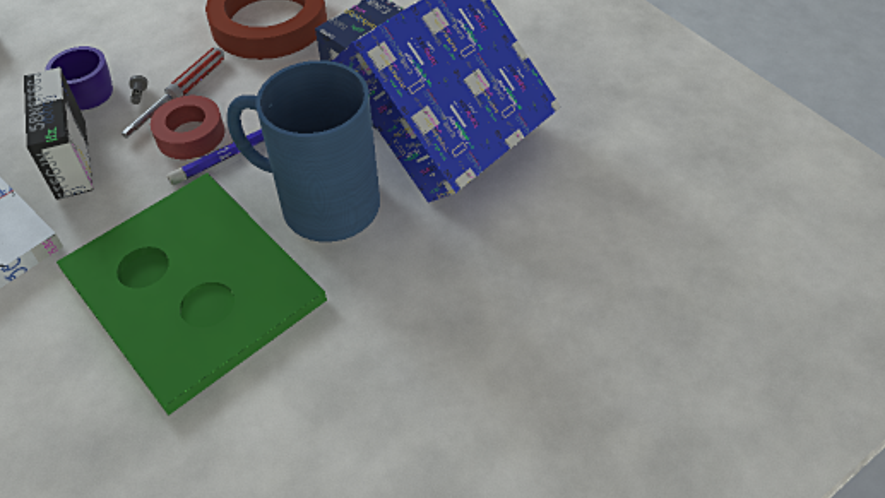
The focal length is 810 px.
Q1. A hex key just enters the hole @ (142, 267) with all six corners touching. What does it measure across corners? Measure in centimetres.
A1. 3.6 cm

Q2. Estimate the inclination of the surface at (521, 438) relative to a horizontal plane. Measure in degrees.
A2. 0 deg

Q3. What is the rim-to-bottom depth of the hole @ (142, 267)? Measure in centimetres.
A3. 0.8 cm

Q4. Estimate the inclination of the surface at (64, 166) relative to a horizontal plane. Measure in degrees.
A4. 90 deg

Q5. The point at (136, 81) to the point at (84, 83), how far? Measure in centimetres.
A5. 4.3 cm

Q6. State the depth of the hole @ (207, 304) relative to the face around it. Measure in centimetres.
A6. 0.4 cm

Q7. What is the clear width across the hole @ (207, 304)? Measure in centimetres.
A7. 3.6 cm

